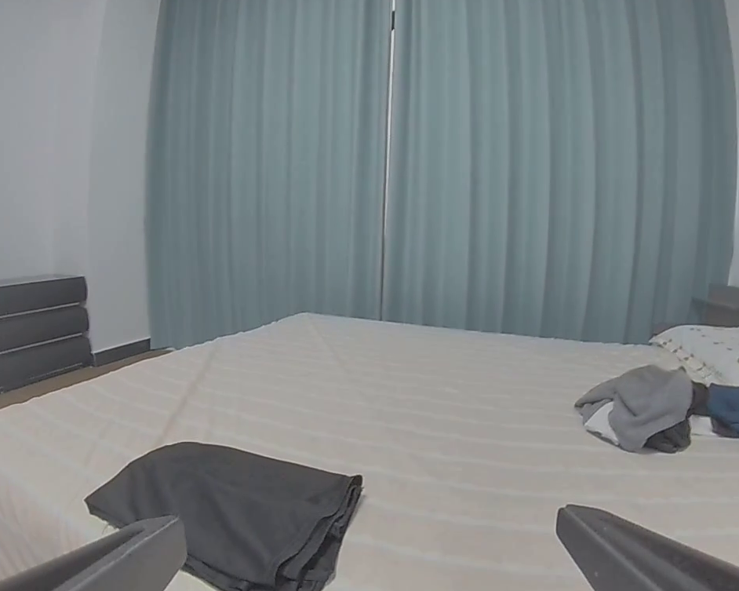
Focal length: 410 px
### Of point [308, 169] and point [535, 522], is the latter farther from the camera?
no

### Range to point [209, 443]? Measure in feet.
Point [209, 443] sits about 1.9 ft away.

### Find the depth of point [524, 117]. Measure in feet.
Maybe 5.7 ft.

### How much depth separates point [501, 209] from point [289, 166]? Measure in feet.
Roughly 1.0 ft farther from the camera.

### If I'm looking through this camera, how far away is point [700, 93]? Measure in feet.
The camera is 4.8 ft from point [700, 93].

